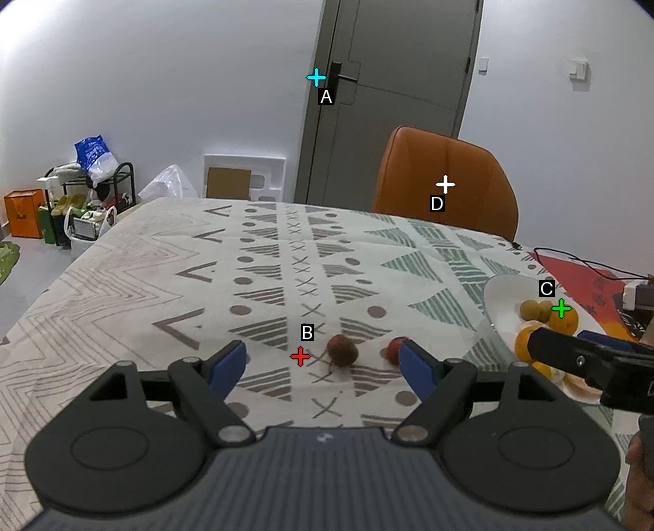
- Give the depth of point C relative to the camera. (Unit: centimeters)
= 28.3
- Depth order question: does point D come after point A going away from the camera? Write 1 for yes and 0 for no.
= 0
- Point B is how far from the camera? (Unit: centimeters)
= 23.7
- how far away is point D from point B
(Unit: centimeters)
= 72.8
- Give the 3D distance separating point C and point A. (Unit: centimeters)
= 156.0
